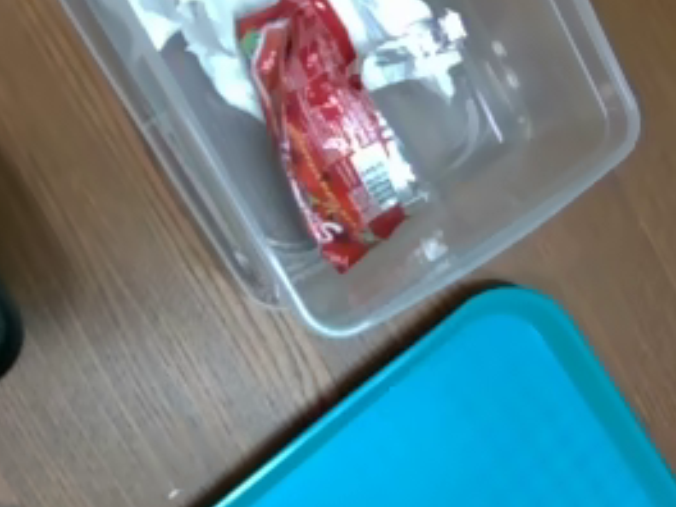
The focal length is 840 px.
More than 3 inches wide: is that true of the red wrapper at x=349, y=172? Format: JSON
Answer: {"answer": false}
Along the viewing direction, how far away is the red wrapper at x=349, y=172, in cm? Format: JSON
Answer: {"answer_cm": 39.7}
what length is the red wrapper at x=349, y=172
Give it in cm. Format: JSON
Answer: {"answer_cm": 12.4}
